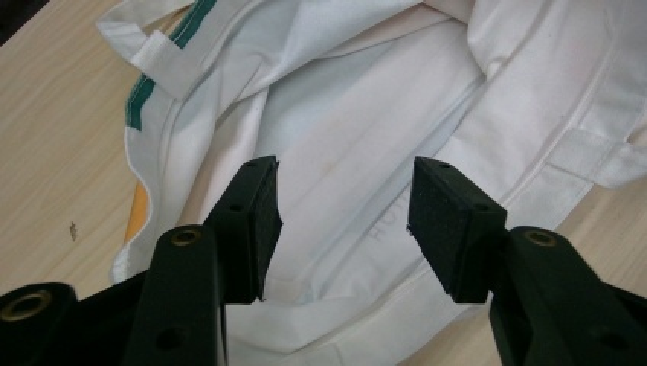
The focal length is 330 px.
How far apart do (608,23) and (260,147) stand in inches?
8.90

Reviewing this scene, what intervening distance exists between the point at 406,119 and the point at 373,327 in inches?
5.46

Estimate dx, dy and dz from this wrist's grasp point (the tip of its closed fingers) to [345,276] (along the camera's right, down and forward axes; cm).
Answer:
(0.3, 5.1, 7.4)

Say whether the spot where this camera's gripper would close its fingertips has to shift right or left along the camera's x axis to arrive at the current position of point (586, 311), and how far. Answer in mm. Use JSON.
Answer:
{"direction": "right", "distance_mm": 34}

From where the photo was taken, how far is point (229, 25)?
0.682 feet

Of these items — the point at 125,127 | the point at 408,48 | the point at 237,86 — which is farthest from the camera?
the point at 408,48

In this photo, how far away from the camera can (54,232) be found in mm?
261

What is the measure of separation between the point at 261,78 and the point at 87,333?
197 mm

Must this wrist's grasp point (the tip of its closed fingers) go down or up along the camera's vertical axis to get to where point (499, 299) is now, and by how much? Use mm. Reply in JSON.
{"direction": "down", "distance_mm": 25}

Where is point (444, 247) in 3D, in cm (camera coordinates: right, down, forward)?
(3.2, 1.7, 8.8)

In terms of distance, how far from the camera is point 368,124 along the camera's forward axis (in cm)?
23.9

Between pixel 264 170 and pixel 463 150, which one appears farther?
pixel 463 150

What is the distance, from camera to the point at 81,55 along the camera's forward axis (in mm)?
308

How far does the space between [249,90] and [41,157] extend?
20.3 cm

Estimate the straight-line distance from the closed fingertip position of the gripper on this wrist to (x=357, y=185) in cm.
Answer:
11.8

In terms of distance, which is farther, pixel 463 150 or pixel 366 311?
pixel 463 150

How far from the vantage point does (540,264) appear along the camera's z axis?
6.5 centimetres

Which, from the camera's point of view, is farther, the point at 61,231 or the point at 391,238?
the point at 61,231

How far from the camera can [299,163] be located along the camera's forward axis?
24.1cm

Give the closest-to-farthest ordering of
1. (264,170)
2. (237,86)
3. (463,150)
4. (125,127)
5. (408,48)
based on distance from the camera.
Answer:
(264,170), (125,127), (463,150), (237,86), (408,48)

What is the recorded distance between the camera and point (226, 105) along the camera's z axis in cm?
22.6

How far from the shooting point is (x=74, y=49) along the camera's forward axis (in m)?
0.31

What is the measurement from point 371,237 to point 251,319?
0.08 metres

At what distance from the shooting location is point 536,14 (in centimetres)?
20.2

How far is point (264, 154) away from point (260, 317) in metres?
0.12

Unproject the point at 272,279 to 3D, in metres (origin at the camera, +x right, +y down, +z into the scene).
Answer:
(-0.034, 0.065, 0.222)

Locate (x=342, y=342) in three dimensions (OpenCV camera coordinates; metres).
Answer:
(0.010, 0.084, 0.174)
